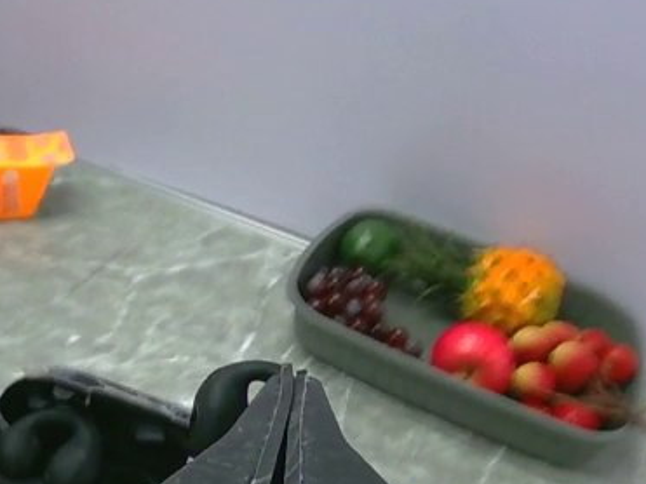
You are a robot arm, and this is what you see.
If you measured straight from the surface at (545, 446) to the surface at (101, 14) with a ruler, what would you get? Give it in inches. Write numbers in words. twenty-seven inches
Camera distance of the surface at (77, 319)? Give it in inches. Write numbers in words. twenty-six inches
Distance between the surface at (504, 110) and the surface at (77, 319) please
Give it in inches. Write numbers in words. nineteen inches
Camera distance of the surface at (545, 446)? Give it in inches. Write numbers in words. twenty-three inches
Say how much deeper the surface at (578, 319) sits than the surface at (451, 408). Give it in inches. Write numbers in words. six inches
